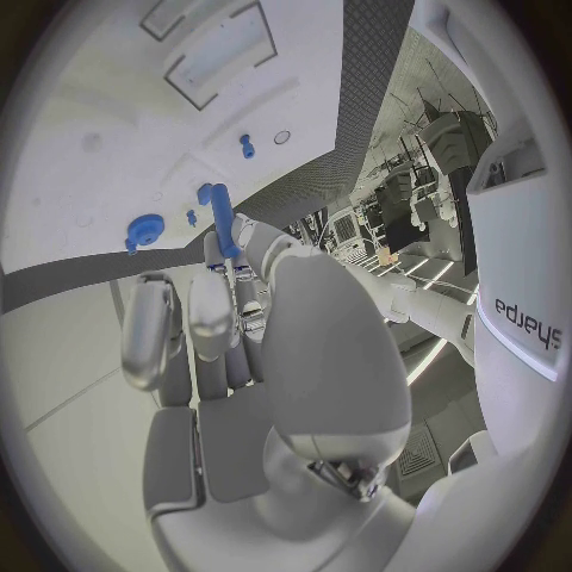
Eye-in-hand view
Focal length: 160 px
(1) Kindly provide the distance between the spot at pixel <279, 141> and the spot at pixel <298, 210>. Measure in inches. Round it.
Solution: Just about 14 in.
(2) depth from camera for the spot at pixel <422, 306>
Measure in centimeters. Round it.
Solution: Close to 33 cm.
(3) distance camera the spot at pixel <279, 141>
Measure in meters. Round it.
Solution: The depth is 0.18 m.
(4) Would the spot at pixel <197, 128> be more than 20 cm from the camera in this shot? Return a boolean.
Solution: false
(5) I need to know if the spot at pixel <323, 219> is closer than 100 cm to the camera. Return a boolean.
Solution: true
